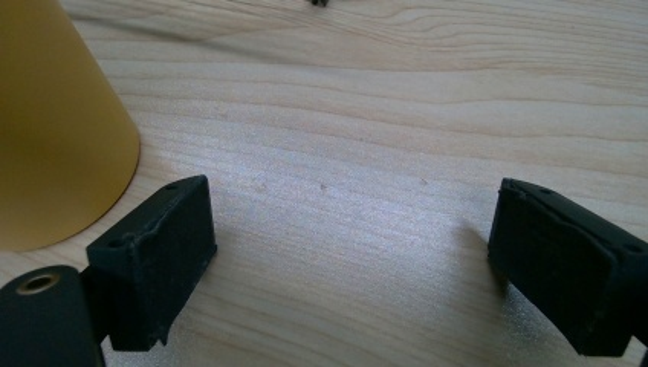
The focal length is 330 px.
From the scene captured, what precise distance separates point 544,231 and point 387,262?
1.64 inches

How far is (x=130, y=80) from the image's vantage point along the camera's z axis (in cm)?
13.0

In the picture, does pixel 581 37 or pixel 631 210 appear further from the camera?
pixel 581 37

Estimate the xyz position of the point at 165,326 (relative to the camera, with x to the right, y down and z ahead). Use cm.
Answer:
(-3.2, 2.9, 6.7)

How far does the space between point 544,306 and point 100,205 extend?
0.12 metres

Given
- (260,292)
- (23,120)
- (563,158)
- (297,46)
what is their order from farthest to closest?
(297,46) > (563,158) > (260,292) > (23,120)

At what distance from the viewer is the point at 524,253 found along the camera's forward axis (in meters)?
0.08

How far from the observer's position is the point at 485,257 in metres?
0.10

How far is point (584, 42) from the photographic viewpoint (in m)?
0.14

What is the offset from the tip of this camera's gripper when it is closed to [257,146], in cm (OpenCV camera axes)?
(-3.2, -1.9, 0.3)

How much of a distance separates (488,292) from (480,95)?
0.242 feet

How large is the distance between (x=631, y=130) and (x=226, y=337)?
153 mm

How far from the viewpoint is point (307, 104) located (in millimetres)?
124

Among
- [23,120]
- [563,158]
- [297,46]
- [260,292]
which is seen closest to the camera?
[23,120]

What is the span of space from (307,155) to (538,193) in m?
0.07

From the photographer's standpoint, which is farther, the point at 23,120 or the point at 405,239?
the point at 405,239

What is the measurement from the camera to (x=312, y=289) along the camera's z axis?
0.09 meters

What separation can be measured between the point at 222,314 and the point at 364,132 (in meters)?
0.07

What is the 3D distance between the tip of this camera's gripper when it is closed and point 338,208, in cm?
0.8

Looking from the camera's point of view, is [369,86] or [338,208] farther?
[369,86]

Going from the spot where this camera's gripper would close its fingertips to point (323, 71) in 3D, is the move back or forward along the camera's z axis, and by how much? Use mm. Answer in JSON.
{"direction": "forward", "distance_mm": 20}

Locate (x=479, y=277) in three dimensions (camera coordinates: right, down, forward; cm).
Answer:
(4.5, 2.7, 9.6)

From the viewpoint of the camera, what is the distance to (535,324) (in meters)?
0.09

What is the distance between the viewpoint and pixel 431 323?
0.295ft

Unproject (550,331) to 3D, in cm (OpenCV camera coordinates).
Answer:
(6.2, 4.0, 8.9)

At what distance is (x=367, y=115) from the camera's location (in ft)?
0.40

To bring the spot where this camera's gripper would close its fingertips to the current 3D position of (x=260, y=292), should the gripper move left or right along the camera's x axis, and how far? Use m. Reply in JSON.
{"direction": "left", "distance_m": 0.027}
